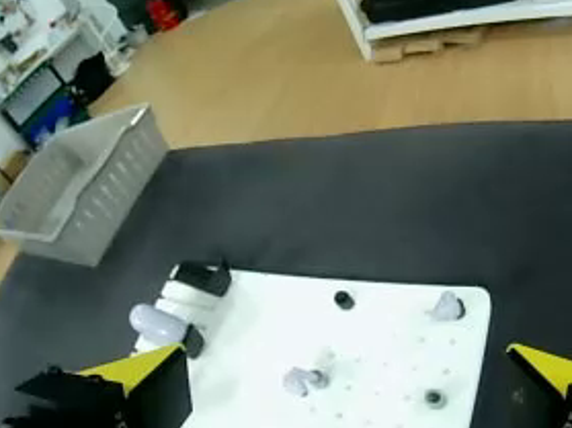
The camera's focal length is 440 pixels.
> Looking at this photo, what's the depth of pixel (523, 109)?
I'd say 133.9 cm.
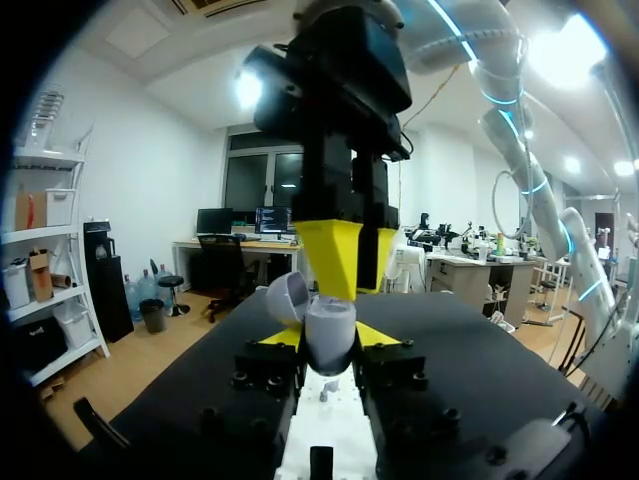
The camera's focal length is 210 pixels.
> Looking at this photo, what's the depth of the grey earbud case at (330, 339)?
I'd say 9.0 cm.
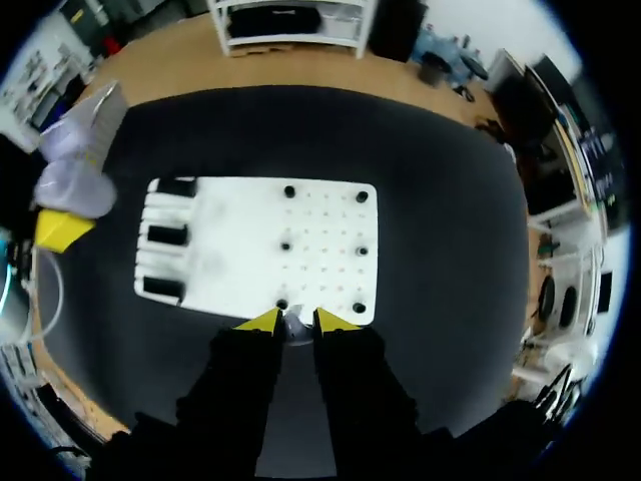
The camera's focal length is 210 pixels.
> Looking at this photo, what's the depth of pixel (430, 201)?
I'd say 24.6 cm.
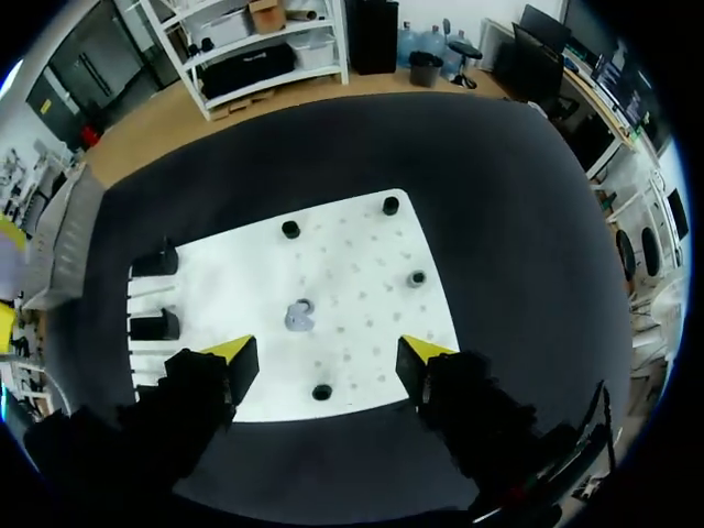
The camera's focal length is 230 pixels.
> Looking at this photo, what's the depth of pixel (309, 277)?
I'd say 17.0 cm.
